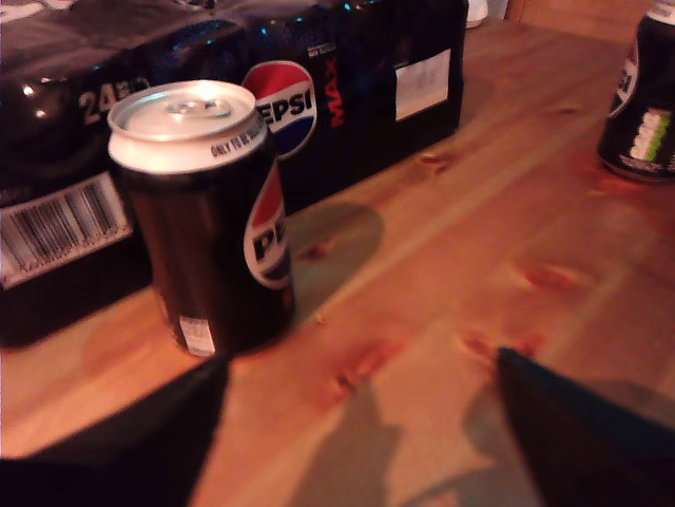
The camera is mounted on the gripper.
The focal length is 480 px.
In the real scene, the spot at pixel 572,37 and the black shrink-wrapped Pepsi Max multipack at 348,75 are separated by 47.1 centimetres, point to point.
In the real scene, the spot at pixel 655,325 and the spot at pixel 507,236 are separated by 9.4 centimetres, point to point.
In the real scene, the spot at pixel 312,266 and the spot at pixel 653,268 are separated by 19.7 centimetres, point to point.
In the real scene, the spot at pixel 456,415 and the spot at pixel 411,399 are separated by 2.0 centimetres, point to point.
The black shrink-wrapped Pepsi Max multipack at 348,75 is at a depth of 30.8 centimetres.
